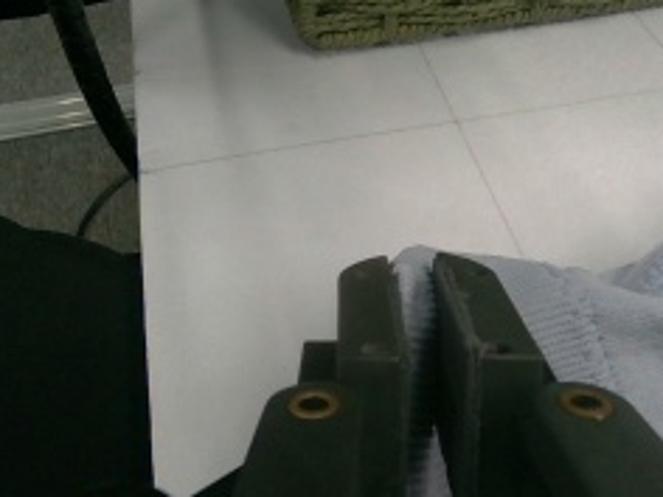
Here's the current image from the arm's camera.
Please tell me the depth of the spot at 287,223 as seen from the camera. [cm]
19
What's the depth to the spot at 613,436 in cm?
6
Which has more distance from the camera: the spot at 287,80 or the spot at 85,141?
spot at 85,141
